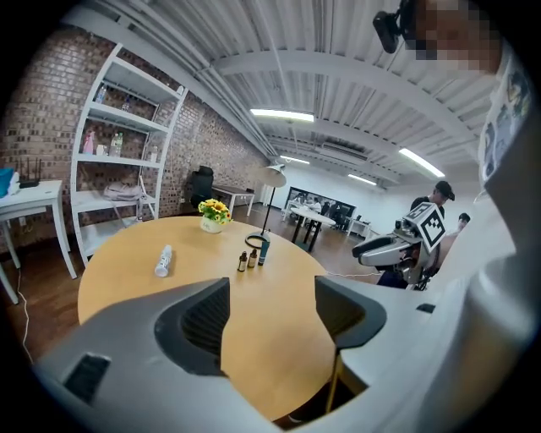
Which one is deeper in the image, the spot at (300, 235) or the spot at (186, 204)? My answer is the spot at (300, 235).
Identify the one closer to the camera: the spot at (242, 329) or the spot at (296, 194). Closer: the spot at (242, 329)
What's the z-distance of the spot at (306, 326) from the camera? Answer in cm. 28 cm.
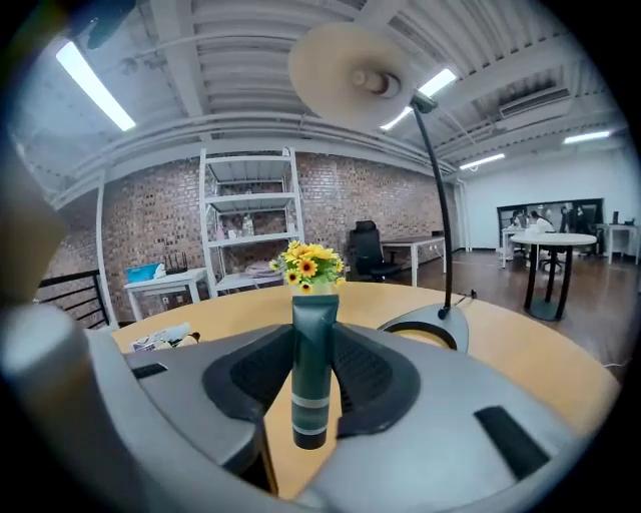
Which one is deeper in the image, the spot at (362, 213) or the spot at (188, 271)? My answer is the spot at (362, 213).
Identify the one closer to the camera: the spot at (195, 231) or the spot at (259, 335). Closer: the spot at (259, 335)
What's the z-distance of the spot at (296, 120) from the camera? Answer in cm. 172 cm.
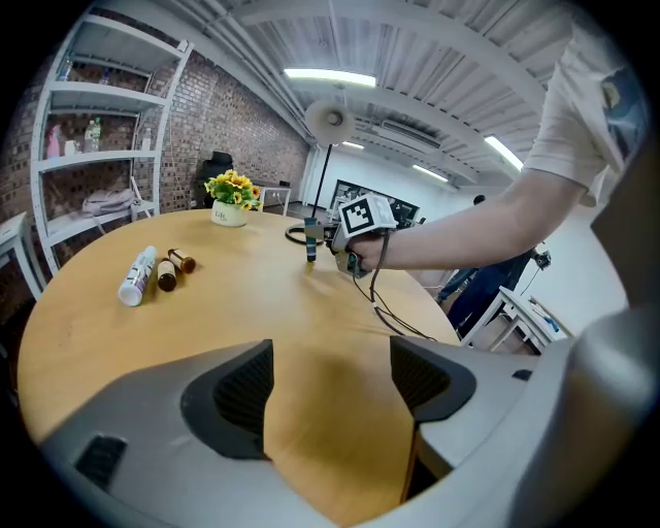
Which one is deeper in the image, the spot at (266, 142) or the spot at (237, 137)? My answer is the spot at (266, 142).
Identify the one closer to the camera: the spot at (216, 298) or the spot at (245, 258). Closer: the spot at (216, 298)
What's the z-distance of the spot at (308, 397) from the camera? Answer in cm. 14 cm.
